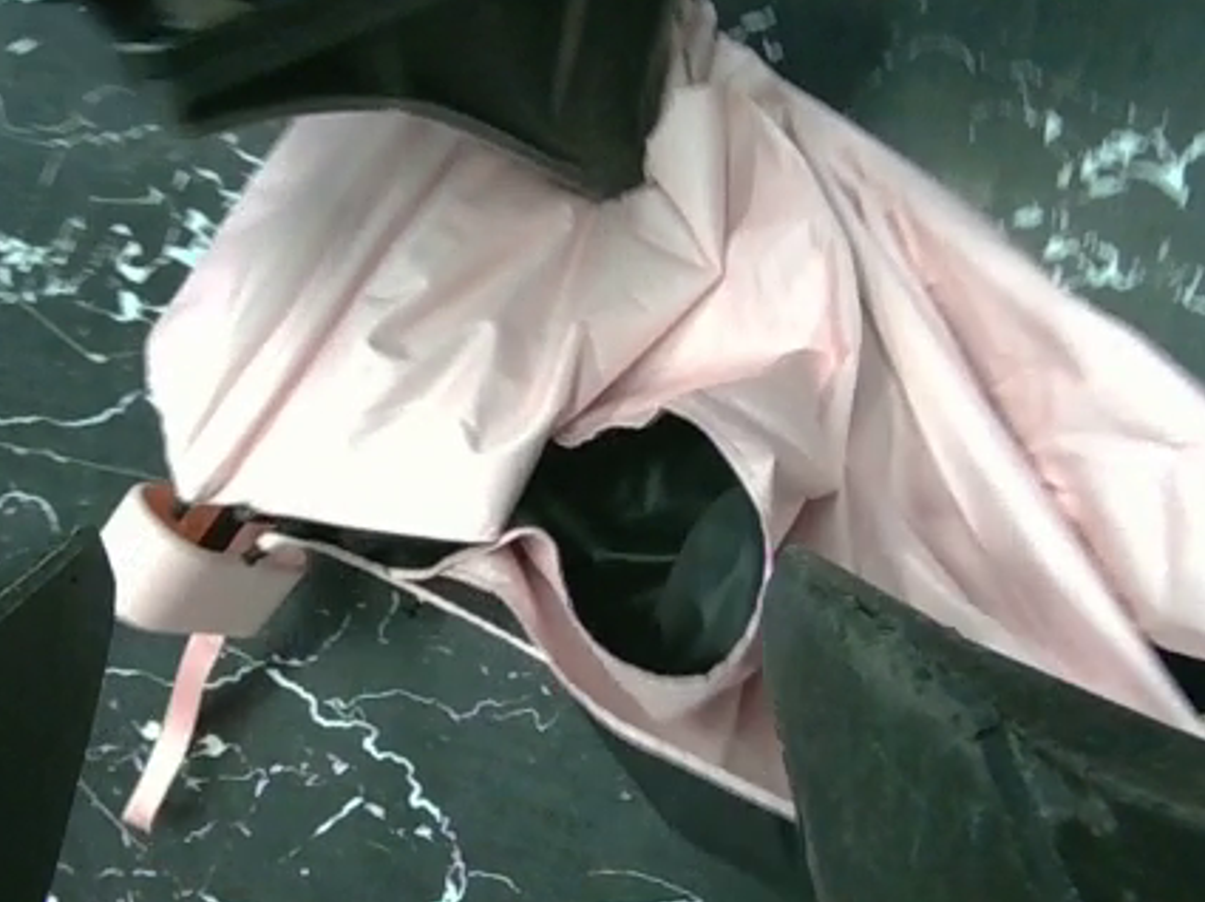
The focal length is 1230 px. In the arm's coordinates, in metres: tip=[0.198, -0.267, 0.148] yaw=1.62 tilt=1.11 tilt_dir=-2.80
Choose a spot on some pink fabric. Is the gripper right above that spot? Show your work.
Pink fabric: pixel (429, 319)
Going straight down, the gripper lands at: (718, 583)
Error right in the image ≈ -0.043 m
Error up in the image ≈ 0.052 m
Image right, in the arm's axes = (cos(yaw), sin(yaw)) = (cos(1.62), sin(1.62)) = (-0.049, 0.999)
Image up, in the arm's axes = (-sin(yaw), cos(yaw)) = (-0.999, -0.049)
Move = error right × image right + error up × image up = -0.043 × (-0.049, 0.999) + 0.052 × (-0.999, -0.049) = (-0.050, -0.046) m
Target = tip + move = (0.198, -0.267) + (-0.050, -0.046) = (0.148, -0.313) m
Distance to move = √((-0.050)² + (-0.046)²) = 0.068 m
Lined up (within 0.02 m)? 0.068 ≥ 0.02, so no
